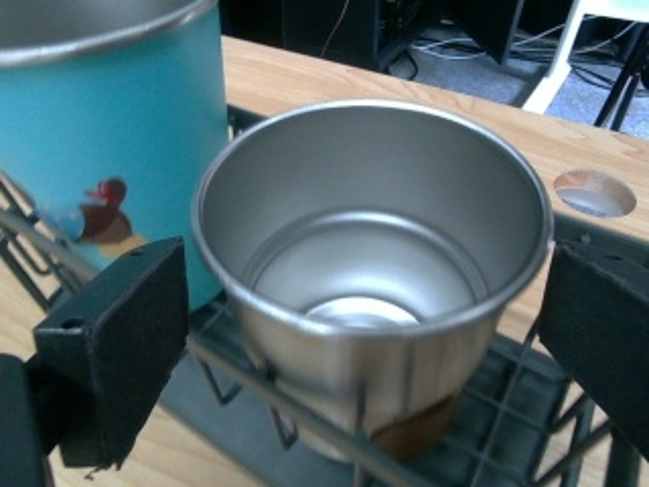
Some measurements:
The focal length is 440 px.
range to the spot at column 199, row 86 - 12 centimetres
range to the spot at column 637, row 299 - 7 centimetres
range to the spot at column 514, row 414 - 16 centimetres
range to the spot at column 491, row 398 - 16 centimetres
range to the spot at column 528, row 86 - 166 centimetres
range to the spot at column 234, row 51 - 47 centimetres
